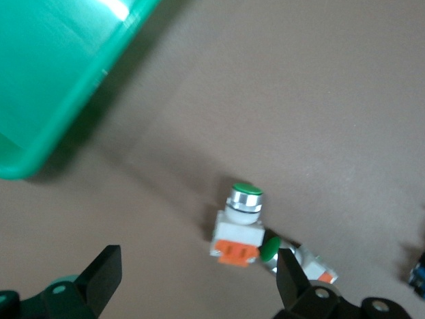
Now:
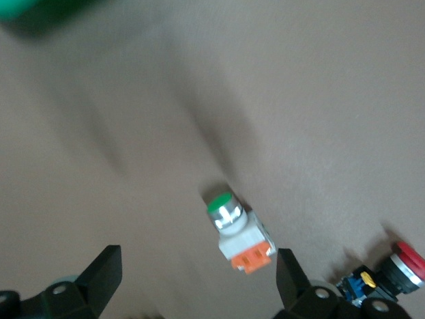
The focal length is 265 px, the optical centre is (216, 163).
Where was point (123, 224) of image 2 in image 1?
[191, 305]
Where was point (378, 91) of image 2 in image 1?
[363, 98]
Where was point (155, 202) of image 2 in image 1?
[211, 273]
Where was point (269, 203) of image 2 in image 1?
[311, 232]
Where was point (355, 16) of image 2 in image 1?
[313, 49]
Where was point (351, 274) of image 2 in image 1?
[418, 266]
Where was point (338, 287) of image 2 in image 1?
[411, 281]
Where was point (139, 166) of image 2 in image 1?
[184, 248]
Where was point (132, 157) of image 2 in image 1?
[175, 243]
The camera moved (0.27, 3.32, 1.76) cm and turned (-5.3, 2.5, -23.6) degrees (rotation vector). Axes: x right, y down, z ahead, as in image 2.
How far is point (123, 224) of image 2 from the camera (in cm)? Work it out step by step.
Match in image 1: (191, 305)
Lens distortion: small
Corrected for the turn = (191, 305) rotated by (5.3, -2.5, 23.6) degrees = (133, 254)
Disparity in y = 254 - 224 = 30 px
Pixels from centre = 254 - 163 = 91 px
Depth = (focal length × move down - pixels from centre × move ahead) / disparity = (265 × 3.32 - 91 × 1.76) / 30 = (879.8 - 160.16) / 30 = 719.64 / 30 = 24.0 cm
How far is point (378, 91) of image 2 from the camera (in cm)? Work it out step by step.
Match in image 1: (363, 98)
Lens distortion: small
Corrected for the turn = (363, 98) rotated by (5.3, -2.5, 23.6) degrees = (369, 136)
Disparity in y = 136 - 91 = 45 px
Pixels from centre = 136 - 163 = -27 px
Depth = (focal length × move down - pixels from centre × move ahead) / disparity = (265 × 3.32 - (-27) × 1.76) / 45 = (879.8 - (-47.52)) / 45 = 927.32 / 45 = 20.6 cm
